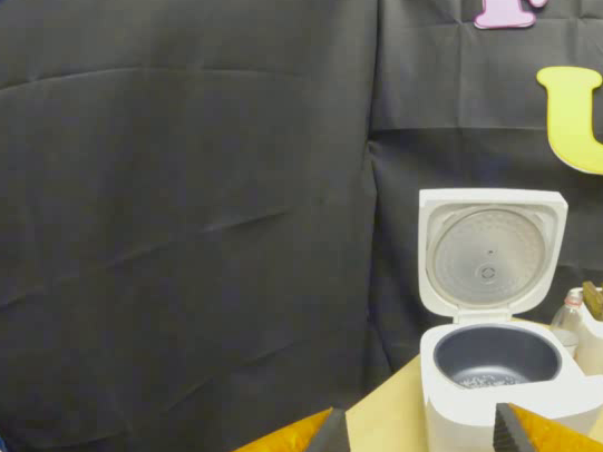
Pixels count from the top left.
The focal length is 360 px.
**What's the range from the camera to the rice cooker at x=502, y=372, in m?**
0.523 metres

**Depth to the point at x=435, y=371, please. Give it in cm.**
45.1 centimetres

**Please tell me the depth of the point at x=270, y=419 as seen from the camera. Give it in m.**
0.864 metres

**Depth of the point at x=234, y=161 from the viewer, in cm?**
81.0 centimetres

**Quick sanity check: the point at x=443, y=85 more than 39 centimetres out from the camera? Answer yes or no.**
Yes

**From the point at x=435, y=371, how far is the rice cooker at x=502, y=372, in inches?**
7.6 inches

